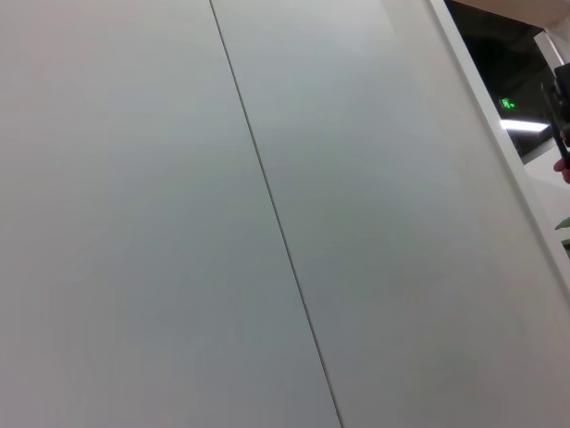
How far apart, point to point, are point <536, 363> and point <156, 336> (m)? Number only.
0.716
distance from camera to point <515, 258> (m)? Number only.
1.103
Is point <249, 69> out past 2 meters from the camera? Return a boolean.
False
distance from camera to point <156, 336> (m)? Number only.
0.611
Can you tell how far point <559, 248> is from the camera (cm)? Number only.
120.5
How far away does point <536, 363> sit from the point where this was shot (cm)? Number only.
100.0
